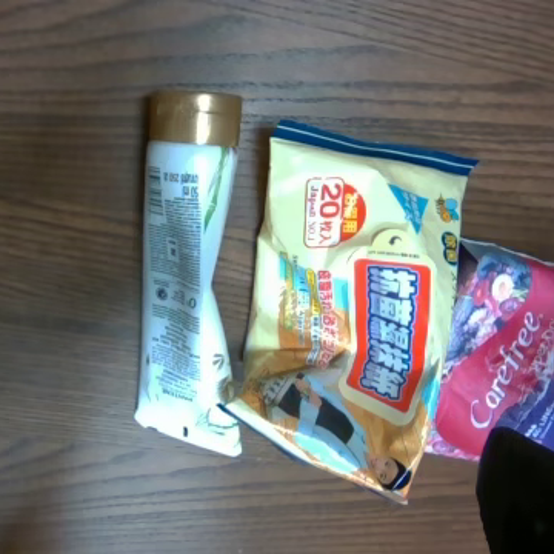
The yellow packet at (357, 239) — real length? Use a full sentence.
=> At its longest, the yellow packet at (357, 239) measures roughly 18.7 cm.
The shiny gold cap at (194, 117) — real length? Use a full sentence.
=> At its longest, the shiny gold cap at (194, 117) measures roughly 4.6 cm.
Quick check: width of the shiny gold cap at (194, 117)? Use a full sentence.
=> The real-world width of the shiny gold cap at (194, 117) is close to 2.4 cm.
